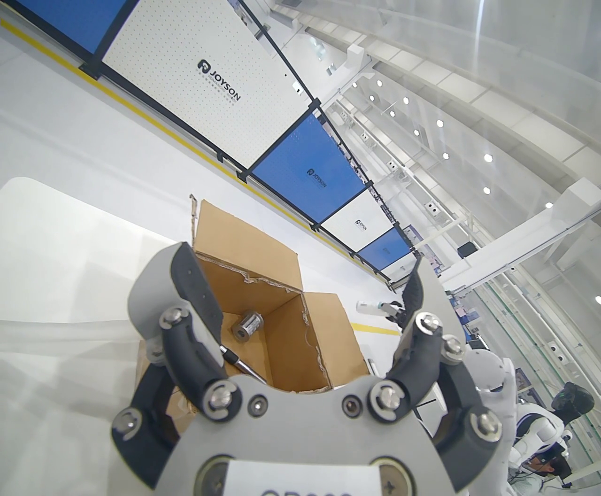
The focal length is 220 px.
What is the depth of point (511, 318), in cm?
742.9
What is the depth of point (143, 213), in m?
1.230
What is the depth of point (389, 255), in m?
4.989
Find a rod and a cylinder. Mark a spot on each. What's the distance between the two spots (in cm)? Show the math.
Rod: pixel (238, 363), depth ~ 47.9 cm
Cylinder: pixel (246, 326), depth ~ 51.6 cm
Offset across the image ~ 7.1 cm
Depth offset = 51.6 - 47.9 = 3.7 cm
Distance = sqrt(offset across the image**2 + depth offset**2) = sqrt(7.1**2 + 3.7**2) = 8.0 cm
